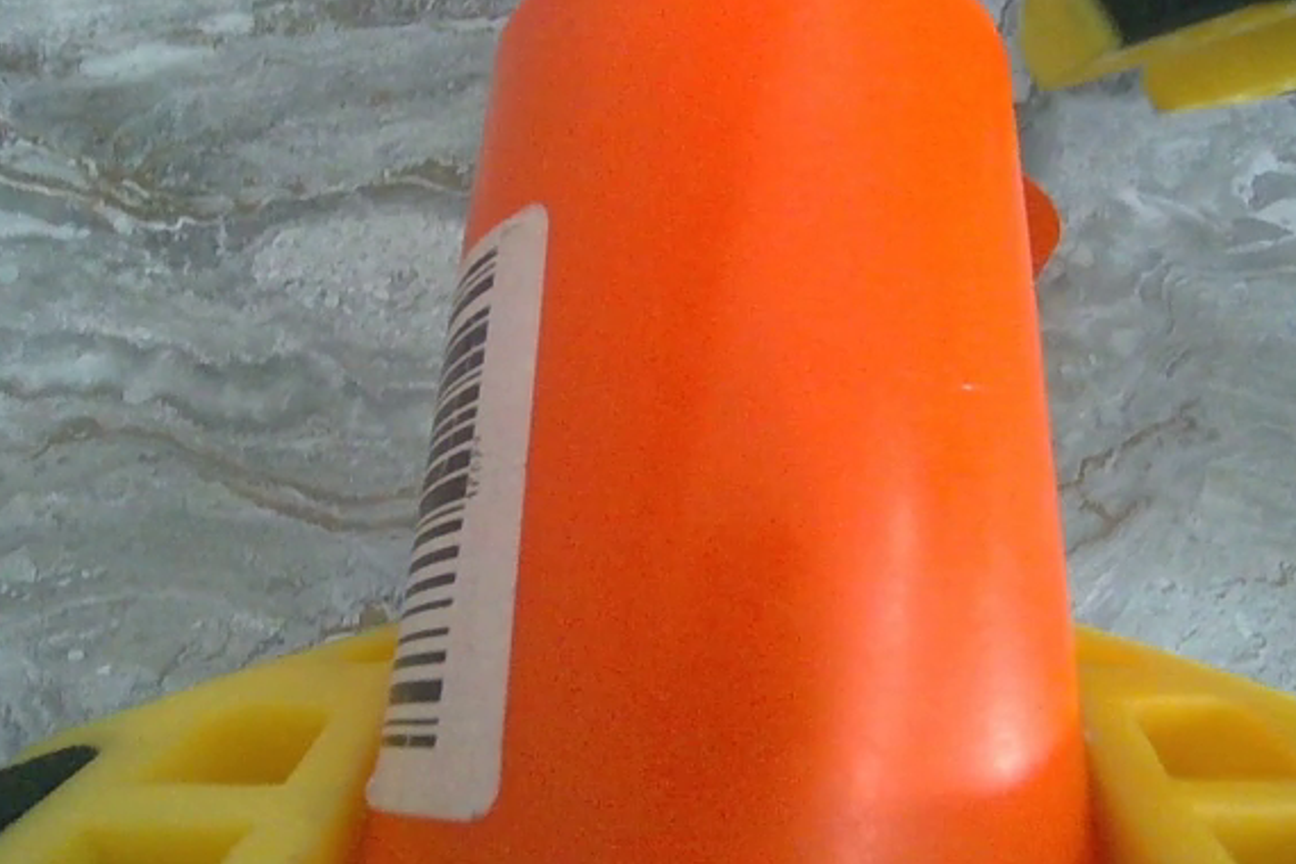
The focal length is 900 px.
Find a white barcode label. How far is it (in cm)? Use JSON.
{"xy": [437, 769], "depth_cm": 5.4}
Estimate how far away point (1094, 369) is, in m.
0.277
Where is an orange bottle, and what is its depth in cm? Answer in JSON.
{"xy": [735, 621], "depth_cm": 5.1}
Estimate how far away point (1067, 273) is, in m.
0.302
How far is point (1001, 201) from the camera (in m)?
0.071
